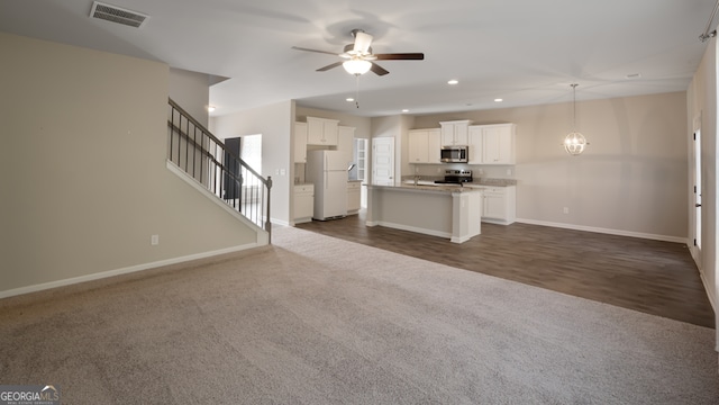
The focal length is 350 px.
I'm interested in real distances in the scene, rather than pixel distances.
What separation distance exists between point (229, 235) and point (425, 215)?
350 centimetres

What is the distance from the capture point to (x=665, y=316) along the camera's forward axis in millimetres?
3178

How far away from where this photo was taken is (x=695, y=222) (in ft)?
16.7

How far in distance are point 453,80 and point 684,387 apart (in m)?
4.48

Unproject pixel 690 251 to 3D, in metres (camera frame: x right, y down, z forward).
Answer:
(5.20, 0.77, 5.50)

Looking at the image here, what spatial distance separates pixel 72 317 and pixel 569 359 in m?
4.05

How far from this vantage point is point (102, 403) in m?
1.98

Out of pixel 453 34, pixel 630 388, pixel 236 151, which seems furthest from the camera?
pixel 236 151

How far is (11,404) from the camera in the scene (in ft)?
6.63

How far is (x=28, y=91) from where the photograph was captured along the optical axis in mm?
3557

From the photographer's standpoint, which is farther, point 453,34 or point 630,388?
point 453,34

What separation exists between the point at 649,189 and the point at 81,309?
862 centimetres

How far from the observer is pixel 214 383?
2.17 m

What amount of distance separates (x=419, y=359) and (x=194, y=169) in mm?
4472

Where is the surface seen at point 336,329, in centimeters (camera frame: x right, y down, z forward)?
(-19, 104, 288)

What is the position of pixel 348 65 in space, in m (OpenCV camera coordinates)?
(-0.11, -1.37, 3.51)

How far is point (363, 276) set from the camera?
4223 millimetres

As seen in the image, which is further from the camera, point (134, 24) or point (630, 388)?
point (134, 24)

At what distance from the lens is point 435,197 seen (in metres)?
6.48

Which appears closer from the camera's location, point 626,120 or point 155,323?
point 155,323

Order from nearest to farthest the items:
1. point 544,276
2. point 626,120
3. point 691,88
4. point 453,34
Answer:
point 453,34 < point 544,276 < point 691,88 < point 626,120

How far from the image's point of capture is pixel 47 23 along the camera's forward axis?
128 inches

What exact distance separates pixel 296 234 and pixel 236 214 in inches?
61.9
